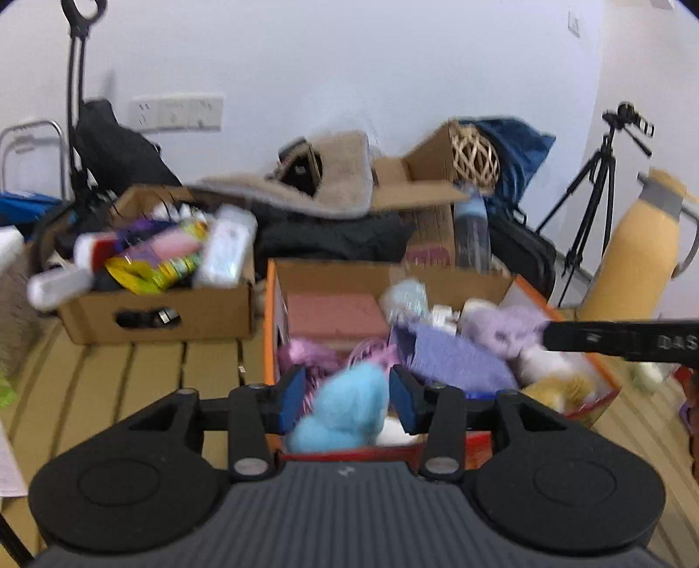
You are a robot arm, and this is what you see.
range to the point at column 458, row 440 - 0.069 m
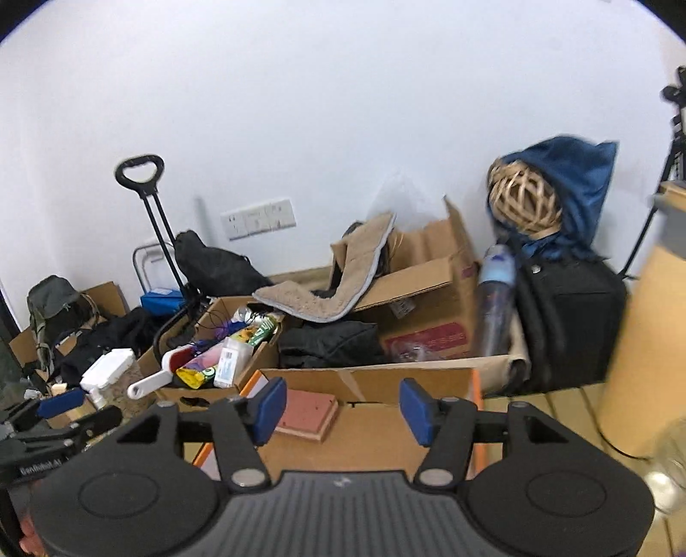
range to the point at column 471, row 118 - 0.684 m
